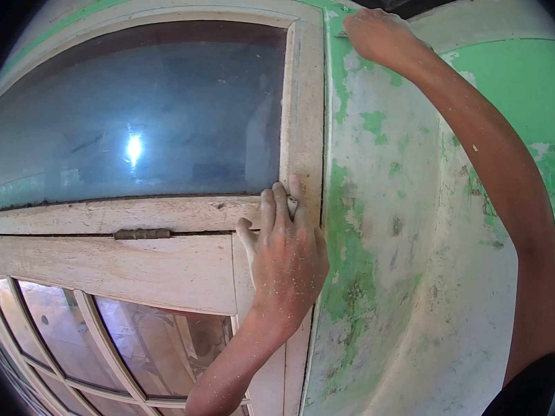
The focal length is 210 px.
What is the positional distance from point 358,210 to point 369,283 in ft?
0.493

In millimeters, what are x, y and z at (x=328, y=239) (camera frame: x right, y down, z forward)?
(78, 48, 319)

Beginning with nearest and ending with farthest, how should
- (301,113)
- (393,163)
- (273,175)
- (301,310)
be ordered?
1. (301,310)
2. (301,113)
3. (273,175)
4. (393,163)

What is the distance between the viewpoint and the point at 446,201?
375 millimetres

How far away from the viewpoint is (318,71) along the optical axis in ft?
0.900

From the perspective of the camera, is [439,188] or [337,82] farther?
[439,188]

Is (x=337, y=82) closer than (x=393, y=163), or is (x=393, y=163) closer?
(x=337, y=82)

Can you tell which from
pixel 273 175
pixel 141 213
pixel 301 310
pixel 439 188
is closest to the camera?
pixel 301 310

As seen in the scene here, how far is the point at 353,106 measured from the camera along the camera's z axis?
29.8 cm

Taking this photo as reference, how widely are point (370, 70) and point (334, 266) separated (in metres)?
0.353

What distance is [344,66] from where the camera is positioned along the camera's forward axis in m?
0.281

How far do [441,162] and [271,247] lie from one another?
1.440 ft

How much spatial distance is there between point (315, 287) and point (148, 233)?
210 mm

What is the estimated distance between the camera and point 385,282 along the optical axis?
0.375 m

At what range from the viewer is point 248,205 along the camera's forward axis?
0.276m

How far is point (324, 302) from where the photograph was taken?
0.336m

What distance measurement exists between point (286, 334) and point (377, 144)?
0.316 m

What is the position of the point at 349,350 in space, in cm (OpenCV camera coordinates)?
(16.0, 32.5, 38.5)

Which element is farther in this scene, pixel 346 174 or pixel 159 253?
pixel 346 174

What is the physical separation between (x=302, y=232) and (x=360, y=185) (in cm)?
15.7

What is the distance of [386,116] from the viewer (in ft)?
1.044

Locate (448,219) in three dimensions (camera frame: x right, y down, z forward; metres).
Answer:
(0.386, 0.020, 0.367)

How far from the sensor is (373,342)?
1.332ft
